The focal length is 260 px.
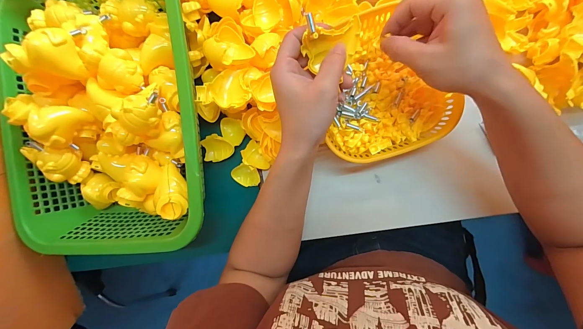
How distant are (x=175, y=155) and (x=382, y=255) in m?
0.32

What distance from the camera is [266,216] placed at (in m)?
0.31

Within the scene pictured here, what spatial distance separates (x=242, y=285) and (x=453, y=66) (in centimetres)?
31.2

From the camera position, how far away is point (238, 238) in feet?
1.14

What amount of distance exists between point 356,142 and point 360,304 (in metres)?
0.18

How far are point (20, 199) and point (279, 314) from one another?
37.3 centimetres

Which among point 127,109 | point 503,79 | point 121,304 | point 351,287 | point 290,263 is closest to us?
point 503,79

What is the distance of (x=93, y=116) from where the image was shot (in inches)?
13.63

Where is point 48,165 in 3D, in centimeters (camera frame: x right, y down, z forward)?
(-30.7, 0.1, 33.2)

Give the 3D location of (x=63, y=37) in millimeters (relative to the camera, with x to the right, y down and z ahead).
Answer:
(-257, -143, 296)

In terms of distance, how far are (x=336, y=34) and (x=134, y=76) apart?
0.24 metres

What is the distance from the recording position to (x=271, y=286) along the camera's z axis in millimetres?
335

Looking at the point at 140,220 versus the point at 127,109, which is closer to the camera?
the point at 127,109

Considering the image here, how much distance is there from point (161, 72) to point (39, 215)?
259 mm

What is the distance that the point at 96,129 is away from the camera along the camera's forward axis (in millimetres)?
363

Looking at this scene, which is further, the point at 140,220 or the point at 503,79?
the point at 140,220

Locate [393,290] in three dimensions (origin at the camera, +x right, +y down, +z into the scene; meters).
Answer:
(0.114, 0.140, 0.292)

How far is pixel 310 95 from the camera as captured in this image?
0.796 feet

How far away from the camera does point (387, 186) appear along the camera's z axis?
1.248 ft

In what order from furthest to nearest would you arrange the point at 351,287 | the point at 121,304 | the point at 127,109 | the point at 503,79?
the point at 121,304
the point at 351,287
the point at 127,109
the point at 503,79

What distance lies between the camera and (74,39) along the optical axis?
1.016ft

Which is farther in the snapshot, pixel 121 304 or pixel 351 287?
pixel 121 304

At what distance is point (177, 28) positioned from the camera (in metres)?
0.30
